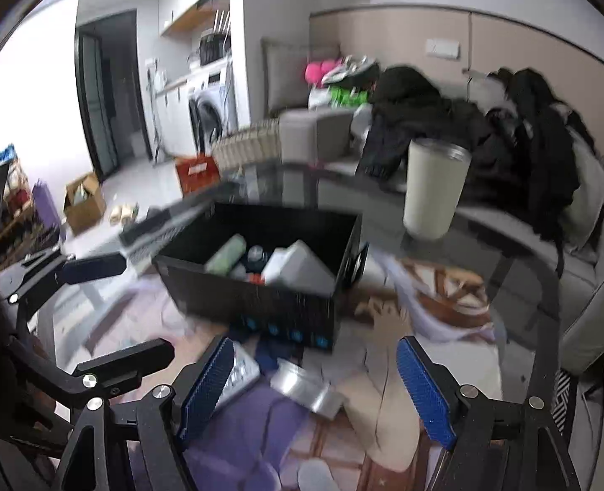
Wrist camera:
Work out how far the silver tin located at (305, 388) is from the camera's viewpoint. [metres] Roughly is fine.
0.14
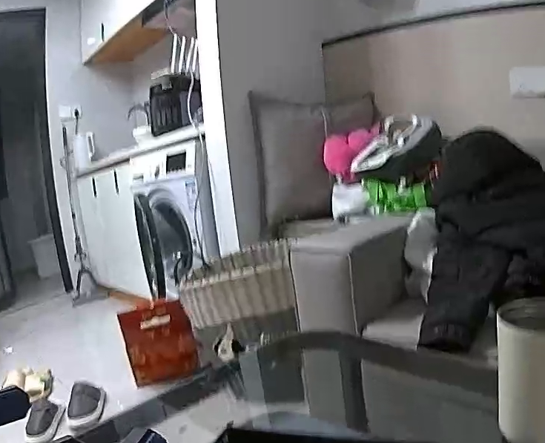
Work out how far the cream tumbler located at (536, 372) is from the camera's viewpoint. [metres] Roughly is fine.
0.32
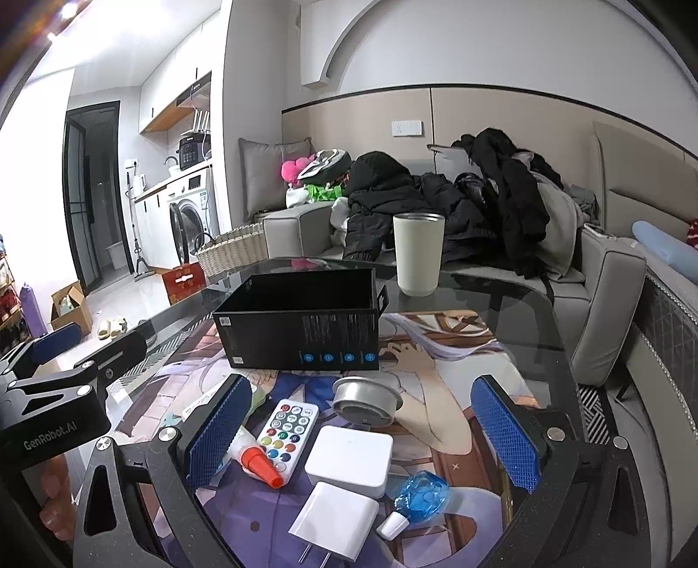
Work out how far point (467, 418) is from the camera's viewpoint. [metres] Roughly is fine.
0.21
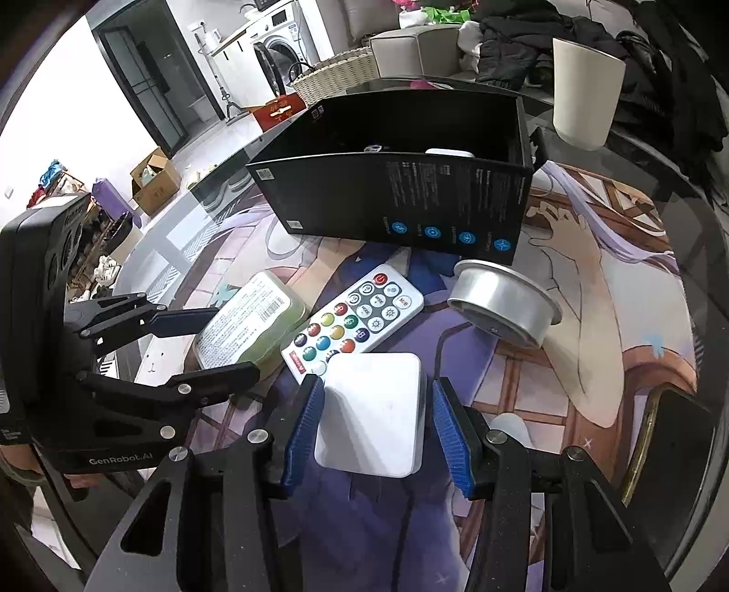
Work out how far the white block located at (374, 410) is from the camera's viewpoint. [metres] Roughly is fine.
0.11
